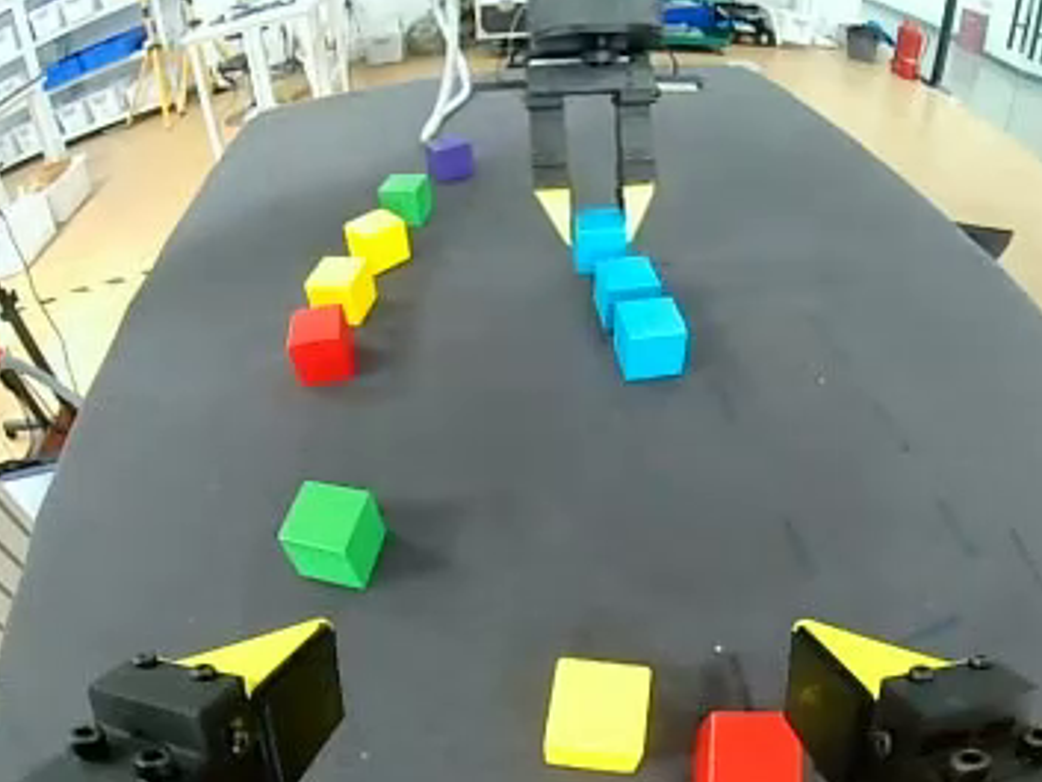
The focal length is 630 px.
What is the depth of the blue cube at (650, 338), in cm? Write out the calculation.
Physical span ≈ 4.0 cm
Edge pixels: (650, 299), (650, 379)
Span in the image = 379 − 299 = 80 px
Depth = focal length × physical span / span in the image = 630 × 4.0 / 80 = 31.5 cm
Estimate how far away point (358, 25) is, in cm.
328.8
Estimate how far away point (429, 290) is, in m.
0.374
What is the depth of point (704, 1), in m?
3.450
